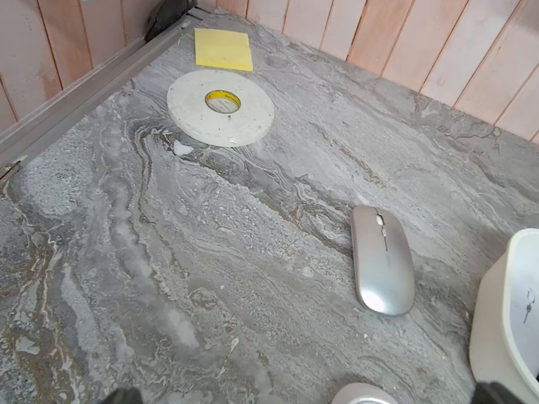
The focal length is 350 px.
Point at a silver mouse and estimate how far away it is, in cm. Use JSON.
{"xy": [383, 258], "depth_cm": 31.1}
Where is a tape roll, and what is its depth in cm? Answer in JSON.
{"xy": [220, 107], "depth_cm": 41.5}
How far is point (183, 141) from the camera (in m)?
0.369
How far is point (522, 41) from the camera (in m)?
0.509
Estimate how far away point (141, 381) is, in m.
0.231
